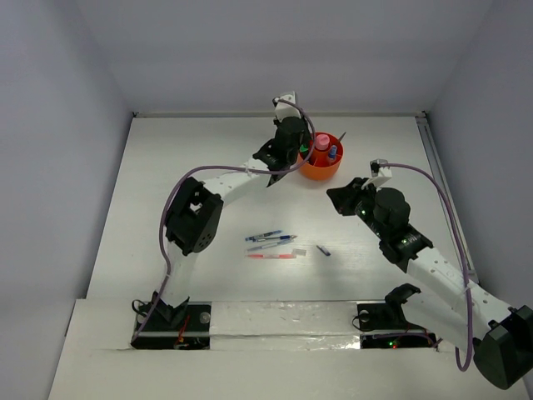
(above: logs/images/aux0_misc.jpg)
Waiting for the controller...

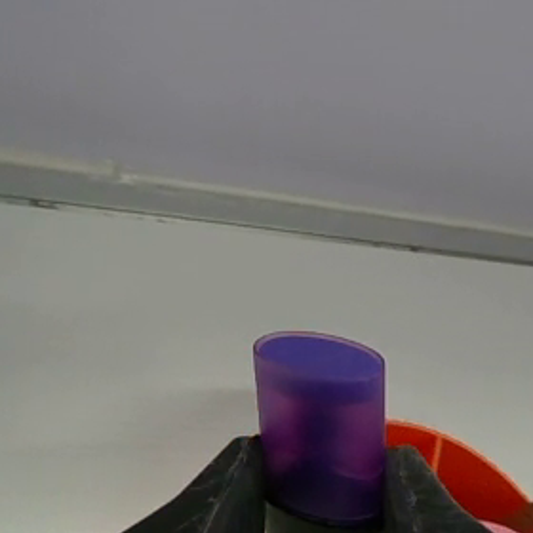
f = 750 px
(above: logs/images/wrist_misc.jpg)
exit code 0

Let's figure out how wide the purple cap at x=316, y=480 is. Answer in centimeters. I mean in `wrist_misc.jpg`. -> In reality, the purple cap at x=316, y=480 is 2.2 centimetres wide.
